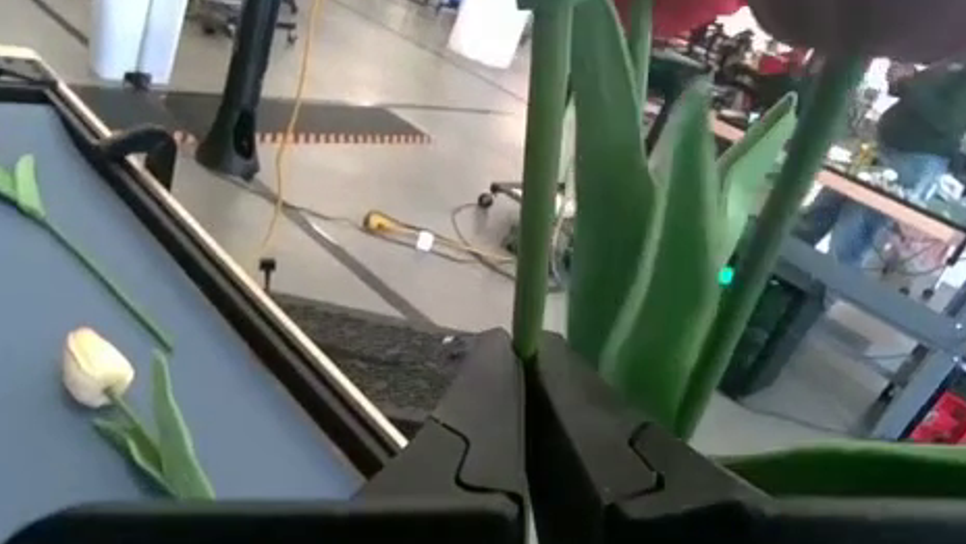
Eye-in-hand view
(1) Tell me the width of the white tulip at (96, 368) in the real world. A rough figure will do.
Solution: Roughly 4cm
(2) Which of the green tulip stem at (48, 225) and the white tulip at (96, 368) is at the greater distance from the camera?
Solution: The green tulip stem
